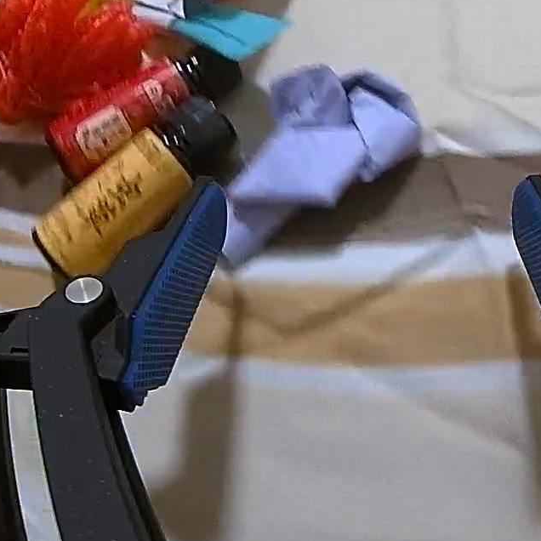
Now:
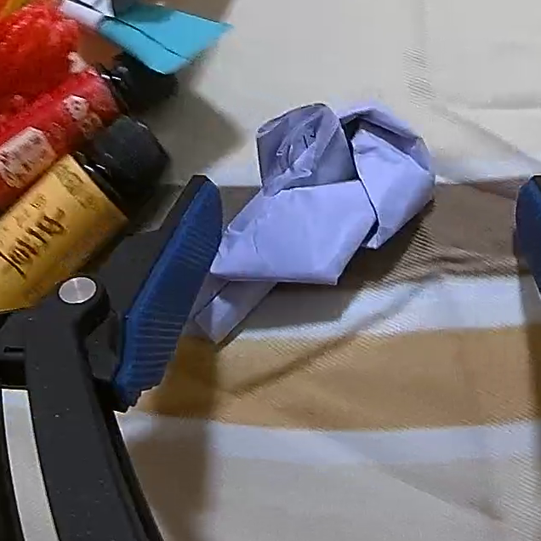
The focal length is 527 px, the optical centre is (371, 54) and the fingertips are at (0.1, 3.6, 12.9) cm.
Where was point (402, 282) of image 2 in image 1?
[435, 233]
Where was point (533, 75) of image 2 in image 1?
out of view
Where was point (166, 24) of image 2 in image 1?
[235, 21]
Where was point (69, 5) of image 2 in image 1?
[139, 10]
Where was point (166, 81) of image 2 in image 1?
[235, 68]
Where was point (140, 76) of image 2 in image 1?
[212, 65]
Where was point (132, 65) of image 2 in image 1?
[204, 56]
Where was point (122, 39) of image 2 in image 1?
[195, 34]
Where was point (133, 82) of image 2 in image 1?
[203, 70]
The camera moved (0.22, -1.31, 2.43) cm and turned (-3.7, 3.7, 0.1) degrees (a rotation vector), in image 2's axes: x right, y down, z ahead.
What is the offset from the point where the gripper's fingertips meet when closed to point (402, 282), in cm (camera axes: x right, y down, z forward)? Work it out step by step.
Same point in image 1: (435, 233)
Lens distortion: too large to triangulate
Estimated depth ≈ 11.5 cm
Right of the camera ≈ 0.7 cm
Down from the camera ≈ 5.4 cm
From the fingertips = (right, down, depth) - fingertips = (0.7, 5.4, 11.5) - (0.1, 3.6, 12.9) = (0.6, 1.8, -1.4) cm
Would closing now pinch that exact spot? maybe
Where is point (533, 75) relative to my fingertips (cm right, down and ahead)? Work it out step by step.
Same point in image 1: out of view, so can't triangulate
Estimated depth ≈ 15.3 cm
Right of the camera ≈ 4.9 cm
Down from the camera ≈ 0.6 cm
From the fingertips = (right, down, depth) - fingertips = (4.9, 0.6, 15.3) - (0.1, 3.6, 12.9) = (4.8, -3.0, 2.4) cm
Would closing now pinch that exact spot? no
